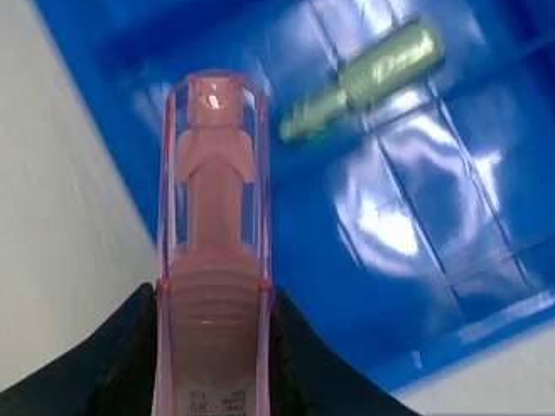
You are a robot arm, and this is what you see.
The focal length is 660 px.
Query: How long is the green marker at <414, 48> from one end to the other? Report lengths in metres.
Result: Best guess, 0.082 meters.
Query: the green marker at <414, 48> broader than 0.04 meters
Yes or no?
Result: no
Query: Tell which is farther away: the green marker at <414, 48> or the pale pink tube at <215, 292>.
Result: I think the green marker.
